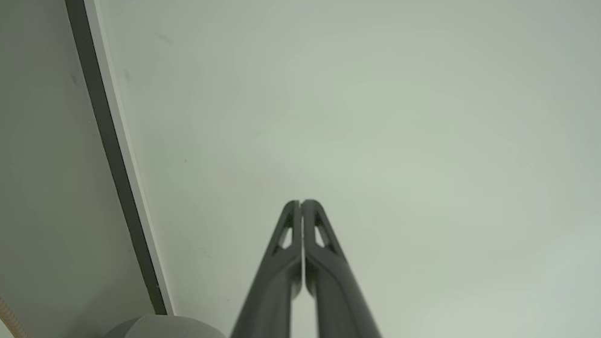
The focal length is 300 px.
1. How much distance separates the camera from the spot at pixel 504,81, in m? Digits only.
0.621
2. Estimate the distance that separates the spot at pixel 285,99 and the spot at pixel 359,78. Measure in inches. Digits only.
6.4
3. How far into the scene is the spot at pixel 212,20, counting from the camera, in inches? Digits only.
23.3
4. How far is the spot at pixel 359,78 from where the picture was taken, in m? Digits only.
0.631
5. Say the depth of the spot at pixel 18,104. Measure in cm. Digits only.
48.5
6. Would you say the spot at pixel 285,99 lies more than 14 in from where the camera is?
yes
